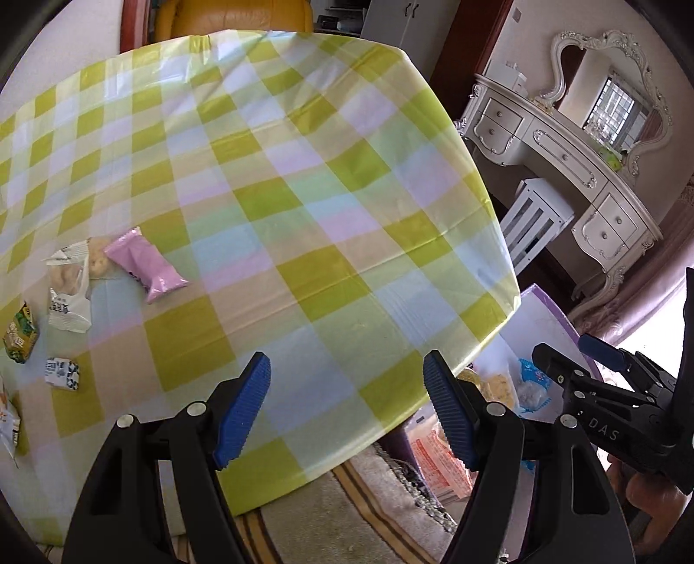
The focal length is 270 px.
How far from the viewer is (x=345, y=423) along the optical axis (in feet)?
0.49

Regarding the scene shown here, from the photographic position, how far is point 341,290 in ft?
0.66

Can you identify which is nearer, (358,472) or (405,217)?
(358,472)

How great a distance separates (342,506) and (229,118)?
433mm

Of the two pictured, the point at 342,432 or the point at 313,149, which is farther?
the point at 313,149

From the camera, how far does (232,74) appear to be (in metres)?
0.30

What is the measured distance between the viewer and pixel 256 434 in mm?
133

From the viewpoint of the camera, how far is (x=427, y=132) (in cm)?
24.7

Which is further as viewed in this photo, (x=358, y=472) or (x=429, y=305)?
(x=429, y=305)

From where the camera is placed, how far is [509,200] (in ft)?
4.72

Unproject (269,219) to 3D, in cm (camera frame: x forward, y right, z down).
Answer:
(22.8, -7.1, -6.2)

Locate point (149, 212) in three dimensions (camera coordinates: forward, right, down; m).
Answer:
(0.203, -0.196, -0.075)

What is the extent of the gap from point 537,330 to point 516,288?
153 mm

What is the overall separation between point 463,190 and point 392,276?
0.13 meters

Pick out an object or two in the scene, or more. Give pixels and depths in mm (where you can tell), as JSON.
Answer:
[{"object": "small white packet", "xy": [63, 374]}, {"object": "pink snack packet", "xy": [147, 272], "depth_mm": 149}, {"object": "white wrapper", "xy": [67, 294]}, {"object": "checked table", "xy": [269, 183], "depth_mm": 256}, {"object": "green packet", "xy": [19, 339]}]

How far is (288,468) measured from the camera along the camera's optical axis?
0.411ft

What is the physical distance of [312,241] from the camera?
0.22 metres
